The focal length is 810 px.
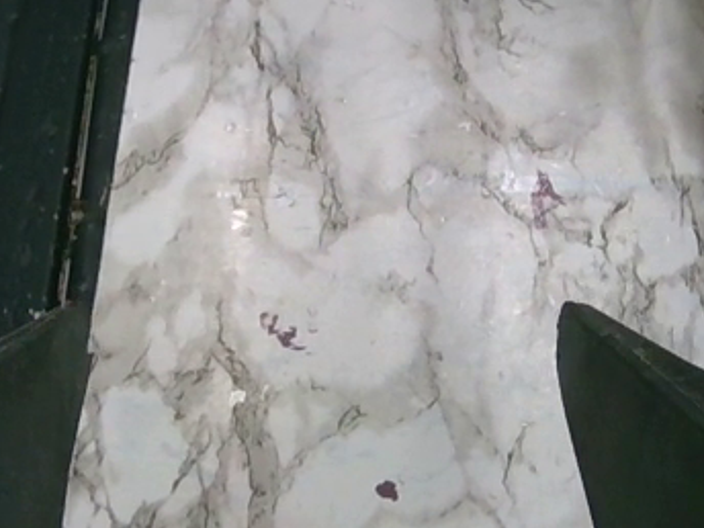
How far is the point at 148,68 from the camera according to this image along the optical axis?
0.414 m

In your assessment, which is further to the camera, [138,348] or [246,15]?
[246,15]

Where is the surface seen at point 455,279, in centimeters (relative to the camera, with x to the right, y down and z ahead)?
(4.6, 0.7, 36.3)

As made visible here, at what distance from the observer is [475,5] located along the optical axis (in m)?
0.404

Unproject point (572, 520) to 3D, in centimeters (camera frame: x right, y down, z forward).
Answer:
(8.9, 10.3, 32.8)

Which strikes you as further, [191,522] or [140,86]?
[140,86]

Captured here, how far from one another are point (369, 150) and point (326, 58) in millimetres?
57

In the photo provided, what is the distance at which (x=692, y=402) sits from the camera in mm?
95

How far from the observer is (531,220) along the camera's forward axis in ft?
1.205

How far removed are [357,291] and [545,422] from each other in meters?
0.099

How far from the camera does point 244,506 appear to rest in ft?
1.128

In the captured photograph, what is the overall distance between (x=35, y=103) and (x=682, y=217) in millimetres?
325

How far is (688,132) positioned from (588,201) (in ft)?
0.195

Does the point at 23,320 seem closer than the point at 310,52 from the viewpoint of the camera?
Yes

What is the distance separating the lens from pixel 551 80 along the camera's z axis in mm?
387

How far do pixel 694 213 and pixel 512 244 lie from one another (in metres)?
0.083

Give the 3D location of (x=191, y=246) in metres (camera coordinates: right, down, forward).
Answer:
(-0.076, -0.009, 0.382)

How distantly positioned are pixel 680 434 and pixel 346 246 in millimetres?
285

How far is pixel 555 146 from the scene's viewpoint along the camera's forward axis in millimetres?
376

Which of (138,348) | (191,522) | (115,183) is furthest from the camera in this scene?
(115,183)

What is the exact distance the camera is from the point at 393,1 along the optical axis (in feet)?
1.344

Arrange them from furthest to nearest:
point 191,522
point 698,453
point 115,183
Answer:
1. point 115,183
2. point 191,522
3. point 698,453

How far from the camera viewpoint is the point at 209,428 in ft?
1.165
